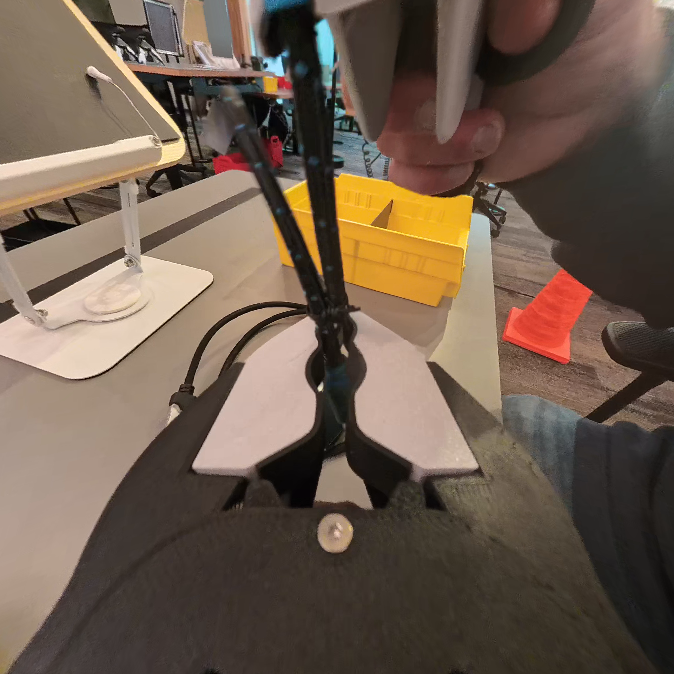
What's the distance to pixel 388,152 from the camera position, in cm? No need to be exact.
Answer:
14 centimetres.
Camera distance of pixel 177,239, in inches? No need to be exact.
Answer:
21 inches.
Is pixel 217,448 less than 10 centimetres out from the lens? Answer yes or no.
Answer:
Yes.
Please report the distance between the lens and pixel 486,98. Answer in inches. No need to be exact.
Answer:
5 inches.
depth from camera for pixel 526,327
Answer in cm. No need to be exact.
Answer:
141 centimetres.
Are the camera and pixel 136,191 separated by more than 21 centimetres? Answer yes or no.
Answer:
Yes.
